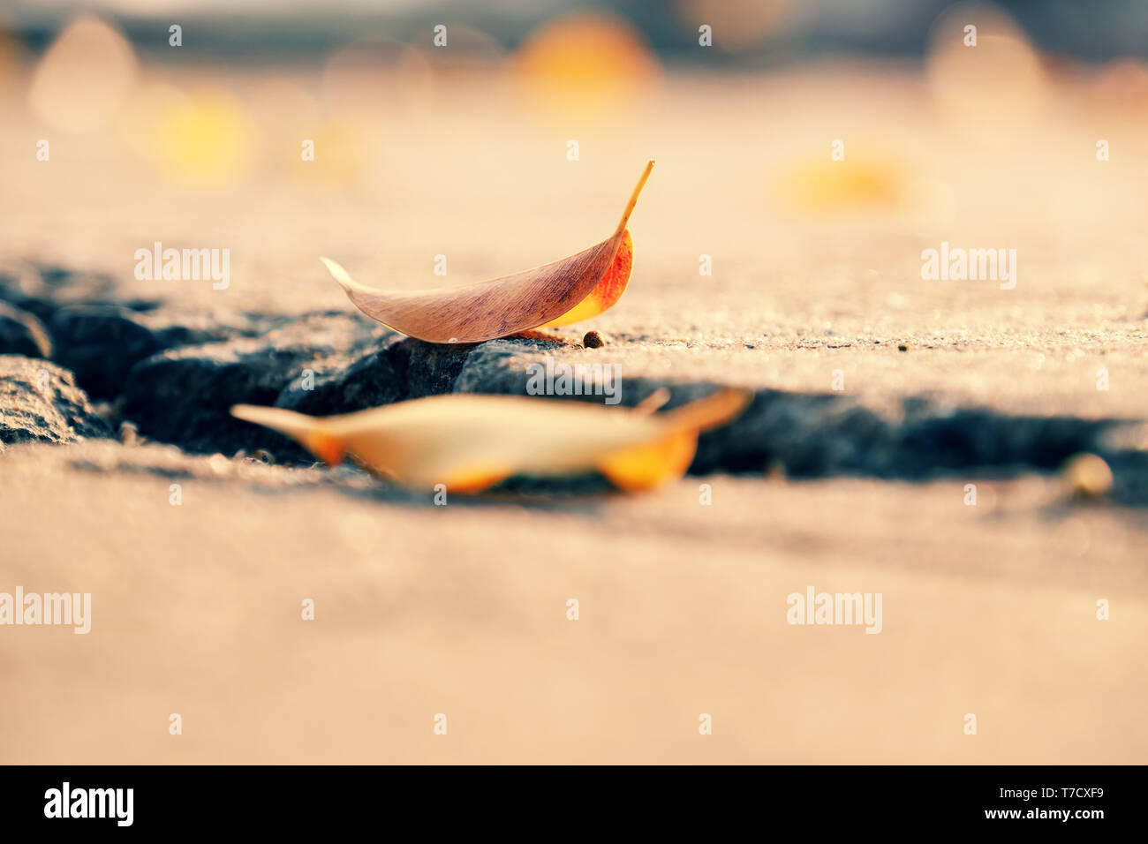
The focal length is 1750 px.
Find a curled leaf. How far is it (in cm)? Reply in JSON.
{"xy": [506, 440], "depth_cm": 15.4}
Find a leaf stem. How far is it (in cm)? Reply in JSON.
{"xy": [634, 199], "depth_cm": 17.3}
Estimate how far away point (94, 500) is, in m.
0.15
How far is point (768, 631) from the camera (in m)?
0.14
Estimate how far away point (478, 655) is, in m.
0.13
